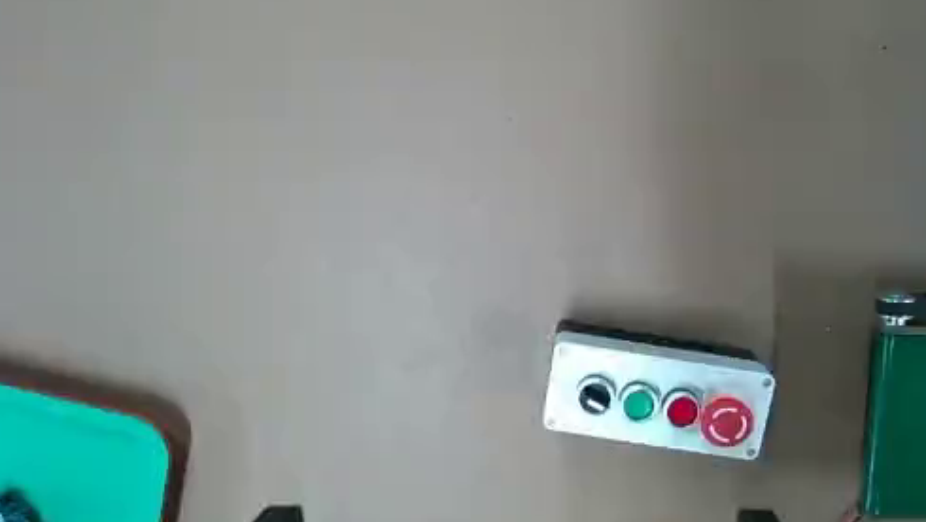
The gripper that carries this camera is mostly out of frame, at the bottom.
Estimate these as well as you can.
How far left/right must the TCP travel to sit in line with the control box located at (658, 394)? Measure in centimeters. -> right: 7.3 cm
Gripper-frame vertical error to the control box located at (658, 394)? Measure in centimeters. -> down: 8.4 cm
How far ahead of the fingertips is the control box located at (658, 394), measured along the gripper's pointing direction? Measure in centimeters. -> 39.3 cm
